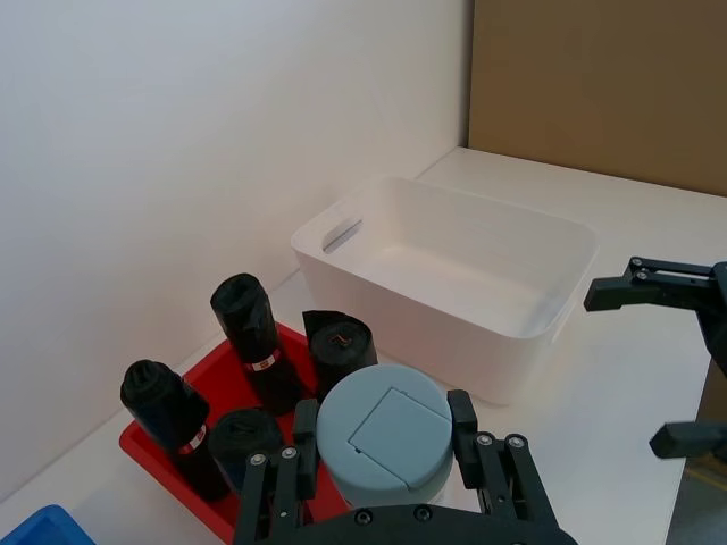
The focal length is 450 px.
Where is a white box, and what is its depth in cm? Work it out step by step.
Pixel: (466, 283)
Opposite edges: (397, 357), (468, 194)
Size in the image = sqrt((468 - 397)^2 + (357 - 194)^2) = 178 px
Physical size ≈ 21.8 cm
Depth = focal length * physical size / size in the image = 450 * 21.8 / 178 = 55.1 cm
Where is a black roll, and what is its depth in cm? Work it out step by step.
Pixel: (342, 349)
Opposite edges: (311, 356), (372, 344)
Size in the image = sqrt((372 - 311)^2 + (356 - 344)^2) = 62 px
Physical size ≈ 4.3 cm
Depth = focal length * physical size / size in the image = 450 * 4.3 / 62 = 31.2 cm
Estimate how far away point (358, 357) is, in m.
0.309
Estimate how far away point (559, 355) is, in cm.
49.0
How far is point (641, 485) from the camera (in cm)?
37.7
